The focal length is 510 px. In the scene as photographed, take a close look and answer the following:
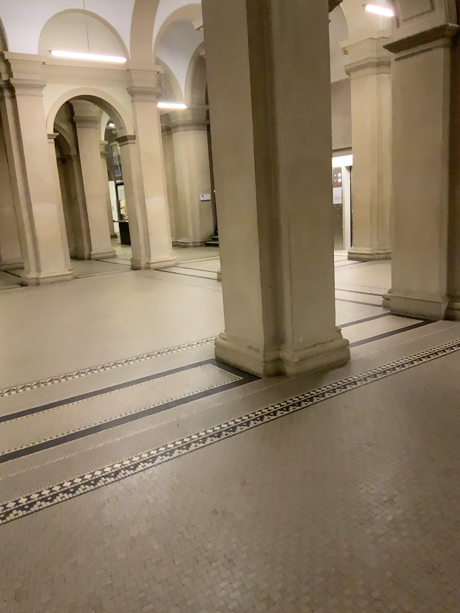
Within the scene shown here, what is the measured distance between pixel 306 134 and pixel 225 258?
132 cm

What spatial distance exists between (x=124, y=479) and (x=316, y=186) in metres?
2.84

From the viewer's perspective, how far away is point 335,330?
15.9 feet

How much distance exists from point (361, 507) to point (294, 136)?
299cm

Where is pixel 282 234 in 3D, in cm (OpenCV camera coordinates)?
(47, -56, 442)

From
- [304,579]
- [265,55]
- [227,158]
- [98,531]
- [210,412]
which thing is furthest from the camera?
[227,158]

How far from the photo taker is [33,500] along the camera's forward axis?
9.16 feet

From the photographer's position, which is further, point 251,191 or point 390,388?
point 251,191

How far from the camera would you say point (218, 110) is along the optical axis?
4.39 m

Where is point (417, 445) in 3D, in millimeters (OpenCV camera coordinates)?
(1148, 890, 3113)

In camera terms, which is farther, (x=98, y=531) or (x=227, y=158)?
(x=227, y=158)

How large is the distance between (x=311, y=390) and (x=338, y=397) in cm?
26

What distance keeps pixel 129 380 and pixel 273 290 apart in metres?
1.56

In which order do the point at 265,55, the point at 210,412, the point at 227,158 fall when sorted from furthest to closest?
1. the point at 227,158
2. the point at 265,55
3. the point at 210,412

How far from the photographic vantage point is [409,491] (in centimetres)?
266

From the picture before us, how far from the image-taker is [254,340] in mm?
4602

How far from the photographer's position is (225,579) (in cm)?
213

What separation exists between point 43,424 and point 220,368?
1.70 m

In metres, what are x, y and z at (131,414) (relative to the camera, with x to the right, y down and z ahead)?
(-0.75, 0.88, 3.91)

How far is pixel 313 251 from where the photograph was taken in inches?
177

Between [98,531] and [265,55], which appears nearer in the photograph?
[98,531]

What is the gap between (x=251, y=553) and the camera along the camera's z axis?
2.28m

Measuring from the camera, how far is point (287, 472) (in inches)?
116
